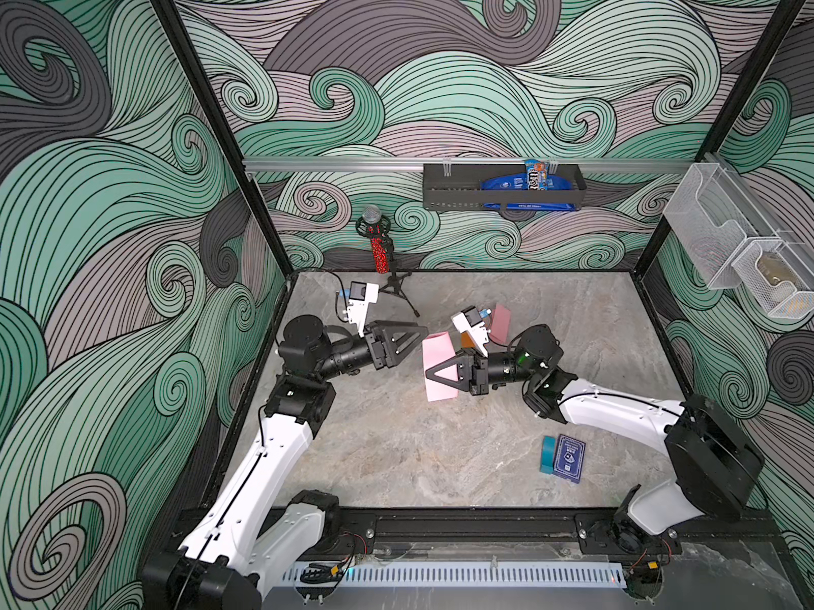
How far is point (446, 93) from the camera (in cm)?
85.6
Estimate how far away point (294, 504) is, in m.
0.643
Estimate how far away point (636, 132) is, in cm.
92.3
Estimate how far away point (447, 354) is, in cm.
64.7
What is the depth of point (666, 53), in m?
0.784
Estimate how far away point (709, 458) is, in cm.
43.7
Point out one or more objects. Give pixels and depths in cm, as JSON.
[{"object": "large clear plastic bin", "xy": [710, 220], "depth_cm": 80.1}, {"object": "blue snack packet", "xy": [536, 178], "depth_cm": 91.7}, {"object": "small clear plastic bin", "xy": [777, 279], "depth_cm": 67.1}, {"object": "blue card box", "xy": [571, 452], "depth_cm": 83.9}]
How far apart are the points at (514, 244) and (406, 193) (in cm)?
38.4
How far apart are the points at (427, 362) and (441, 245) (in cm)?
62.1
